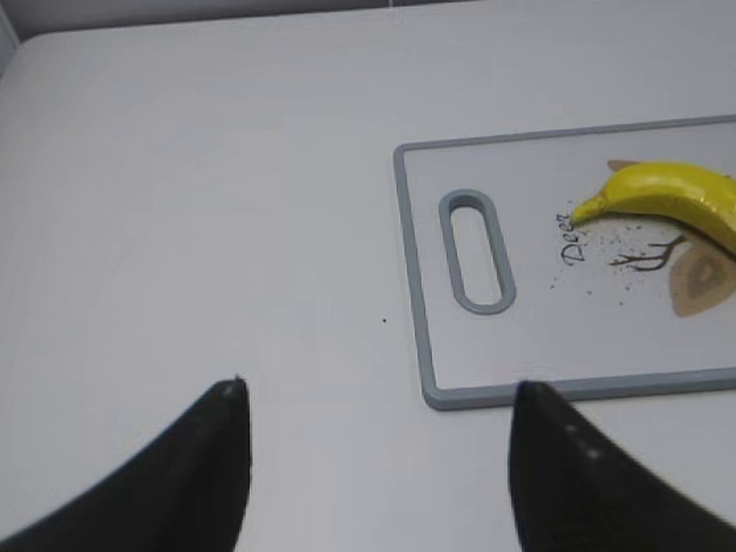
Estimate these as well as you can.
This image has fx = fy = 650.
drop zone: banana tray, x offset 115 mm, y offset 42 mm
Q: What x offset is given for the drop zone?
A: The x offset given is 115 mm.
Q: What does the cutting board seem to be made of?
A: Probably plastic
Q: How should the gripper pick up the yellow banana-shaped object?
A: Gently, around its middle
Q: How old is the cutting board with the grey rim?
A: The photo can't show how old the board is.
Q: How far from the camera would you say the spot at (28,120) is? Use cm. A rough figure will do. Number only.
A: 57
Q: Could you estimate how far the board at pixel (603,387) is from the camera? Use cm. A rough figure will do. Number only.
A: 37
